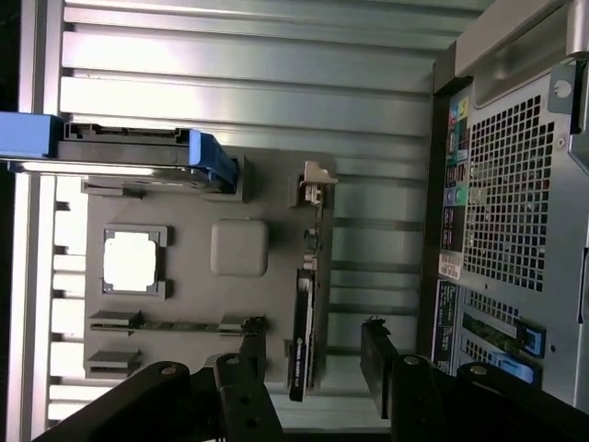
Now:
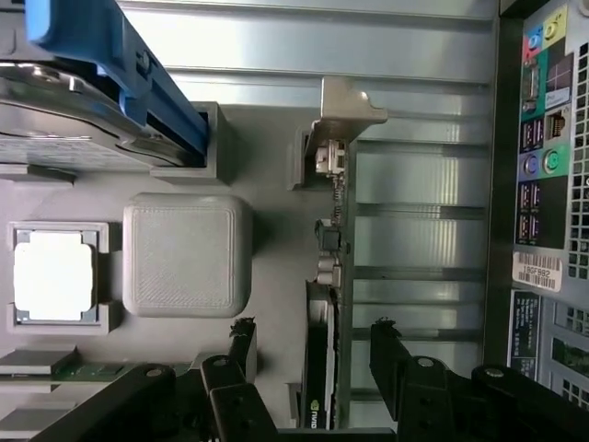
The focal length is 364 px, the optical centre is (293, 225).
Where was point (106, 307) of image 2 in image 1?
[163, 283]
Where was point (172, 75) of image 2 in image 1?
[210, 125]
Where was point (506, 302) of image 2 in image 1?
[434, 288]
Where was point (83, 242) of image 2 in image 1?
[149, 239]
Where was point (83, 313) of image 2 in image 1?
[148, 286]
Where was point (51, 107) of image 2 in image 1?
[179, 178]
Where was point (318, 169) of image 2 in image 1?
[306, 198]
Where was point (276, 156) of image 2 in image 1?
[280, 183]
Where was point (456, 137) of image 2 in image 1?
[405, 173]
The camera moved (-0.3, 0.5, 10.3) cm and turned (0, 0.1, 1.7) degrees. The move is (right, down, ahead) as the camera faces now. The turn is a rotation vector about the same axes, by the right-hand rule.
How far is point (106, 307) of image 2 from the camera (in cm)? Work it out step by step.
Same point in image 1: (163, 283)
Lens distortion: small
Corrected for the turn = (163, 283) rotated by (0, -0.1, -1.7) degrees = (164, 287)
Parallax in x = 164 - 106 = 58 px
Pixels from centre = 164 - 293 = -129 px
Depth = (focal length * move right - pixels from centre * move ahead) / parallax = (364 * (-0.3) - (-129) * 10.3) / 58 = (-109.2 - (-1328.7)) / 58 = 1219.5 / 58 = 21.0 cm
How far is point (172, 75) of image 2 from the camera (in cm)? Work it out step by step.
Same point in image 1: (210, 125)
Lens distortion: small
Corrected for the turn = (210, 125) rotated by (0, -0.1, -1.7) degrees = (206, 127)
Parallax in y = 127 - 75 = 52 px
Pixels from centre = 127 - 225 = -98 px
Depth = (focal length * move down - pixels from centre * move ahead) / parallax = (364 * 0.5 - (-98) * 10.3) / 52 = (182 - (-1009.4)) / 52 = 1191.4 / 52 = 22.9 cm
